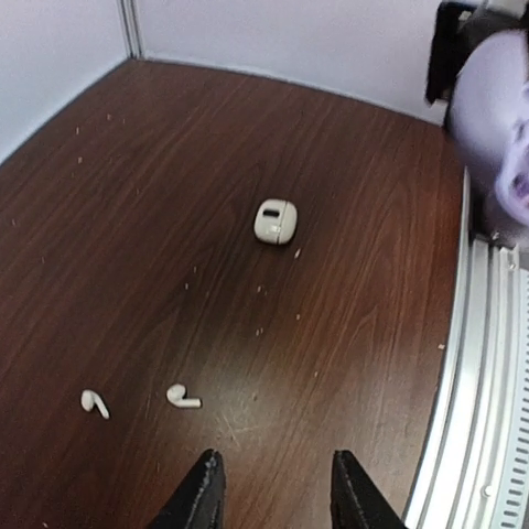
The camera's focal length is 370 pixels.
In this picture, the white earbud at (x=177, y=391) is left of the gripper or right? Format: JSON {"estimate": "left"}
Along the gripper's axis, how far is the white earbud at (x=177, y=391) ahead of the jaws in cm? Roughly is fine. Format: JSON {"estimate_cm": 18}
